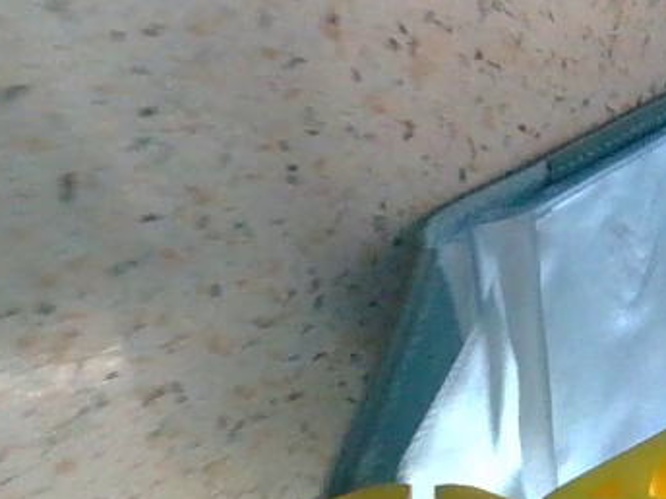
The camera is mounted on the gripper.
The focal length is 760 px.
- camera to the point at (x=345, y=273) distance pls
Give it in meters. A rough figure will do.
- 0.14 meters
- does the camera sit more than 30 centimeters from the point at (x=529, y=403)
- no
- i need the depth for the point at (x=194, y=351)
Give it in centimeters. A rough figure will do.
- 13 centimeters
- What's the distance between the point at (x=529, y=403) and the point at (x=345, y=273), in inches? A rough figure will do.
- 3 inches
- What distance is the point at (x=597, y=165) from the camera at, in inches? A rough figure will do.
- 7 inches
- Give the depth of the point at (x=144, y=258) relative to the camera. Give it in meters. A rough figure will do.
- 0.12 meters
